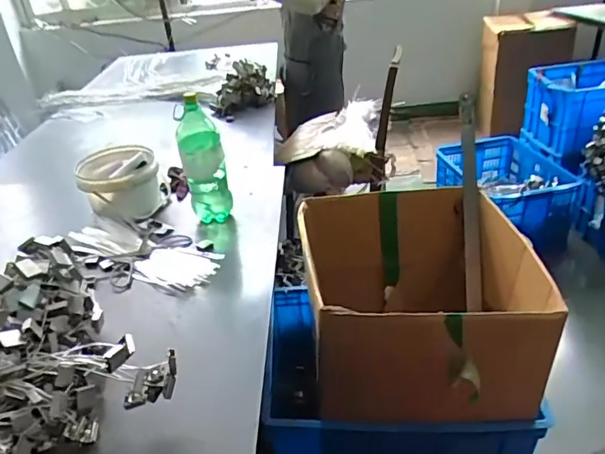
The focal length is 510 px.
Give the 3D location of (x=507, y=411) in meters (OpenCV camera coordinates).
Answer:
(0.441, 0.397, 1.086)

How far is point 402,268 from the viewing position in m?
1.411

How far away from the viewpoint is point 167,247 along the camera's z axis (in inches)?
47.75

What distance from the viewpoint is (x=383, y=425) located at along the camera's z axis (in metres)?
1.102

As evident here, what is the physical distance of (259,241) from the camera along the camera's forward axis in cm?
122.4

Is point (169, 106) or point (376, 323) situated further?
point (169, 106)

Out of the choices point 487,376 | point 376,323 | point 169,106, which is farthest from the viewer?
point 169,106

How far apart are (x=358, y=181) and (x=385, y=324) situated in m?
1.108

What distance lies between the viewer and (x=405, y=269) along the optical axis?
55.72 inches

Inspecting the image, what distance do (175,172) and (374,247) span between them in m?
0.645

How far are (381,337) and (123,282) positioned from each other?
0.569 meters

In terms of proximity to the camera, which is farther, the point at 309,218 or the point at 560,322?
the point at 309,218

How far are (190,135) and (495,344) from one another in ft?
2.676

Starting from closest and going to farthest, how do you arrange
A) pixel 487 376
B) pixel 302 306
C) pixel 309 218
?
pixel 487 376, pixel 309 218, pixel 302 306

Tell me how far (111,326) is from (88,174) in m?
0.603

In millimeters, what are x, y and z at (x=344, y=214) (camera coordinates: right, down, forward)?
(110, -33, 1325)

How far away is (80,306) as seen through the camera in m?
0.826

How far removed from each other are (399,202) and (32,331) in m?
0.921

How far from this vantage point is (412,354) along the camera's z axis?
3.265ft

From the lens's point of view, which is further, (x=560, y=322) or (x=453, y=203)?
(x=453, y=203)

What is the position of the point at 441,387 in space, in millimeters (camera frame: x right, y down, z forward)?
(288, 331, 1046)

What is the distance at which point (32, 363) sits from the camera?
687 mm

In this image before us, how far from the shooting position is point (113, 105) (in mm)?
2715
